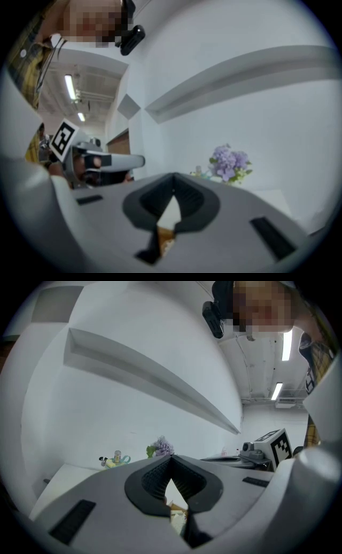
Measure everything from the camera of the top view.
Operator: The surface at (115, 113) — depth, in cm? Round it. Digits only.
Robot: 211
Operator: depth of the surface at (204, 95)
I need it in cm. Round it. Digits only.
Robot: 53
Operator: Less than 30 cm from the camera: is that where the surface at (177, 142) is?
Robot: nope
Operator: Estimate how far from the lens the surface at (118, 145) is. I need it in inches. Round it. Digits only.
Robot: 91
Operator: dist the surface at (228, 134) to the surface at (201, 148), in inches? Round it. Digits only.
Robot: 8
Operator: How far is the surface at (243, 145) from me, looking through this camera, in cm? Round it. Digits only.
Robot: 37
